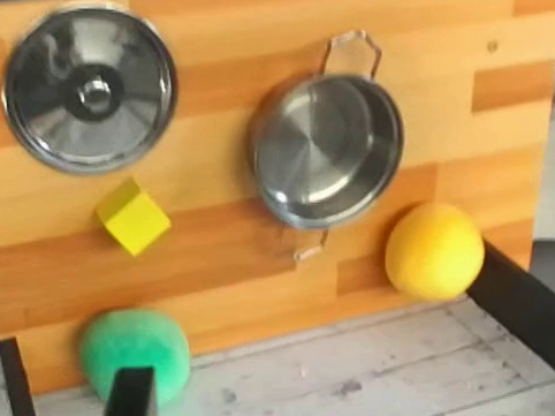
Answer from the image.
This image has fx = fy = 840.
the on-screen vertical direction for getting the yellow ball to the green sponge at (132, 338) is down
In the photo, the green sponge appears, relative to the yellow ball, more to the left.
